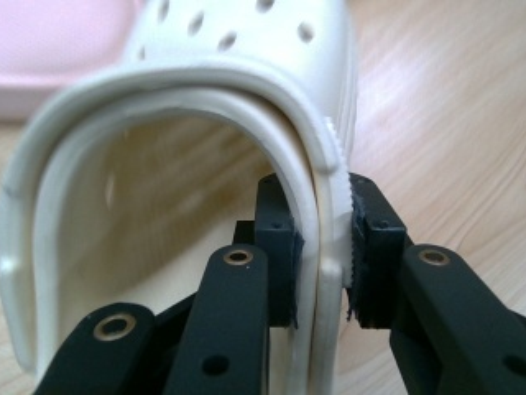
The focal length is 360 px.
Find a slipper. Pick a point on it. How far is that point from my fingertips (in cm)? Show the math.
Where the fingertips would meet: at (309, 203), depth ≈ 11.2 cm
Slipper: at (135, 165), depth ≈ 17.3 cm
Ahead = object depth - fingertip depth = 17.3 - 11.2 = 6.1 cm
Right of the fingertips ≈ -7.9 cm
Down from the fingertips ≈ -1.8 cm
Total distance = sqrt(ahead^2 + right^2 + down^2) = sqrt(6.1^2 + (-7.9)^2 + (-1.8)^2) = 10.1 cm
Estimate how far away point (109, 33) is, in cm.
19.3
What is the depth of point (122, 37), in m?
0.193
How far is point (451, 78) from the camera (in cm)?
19.8
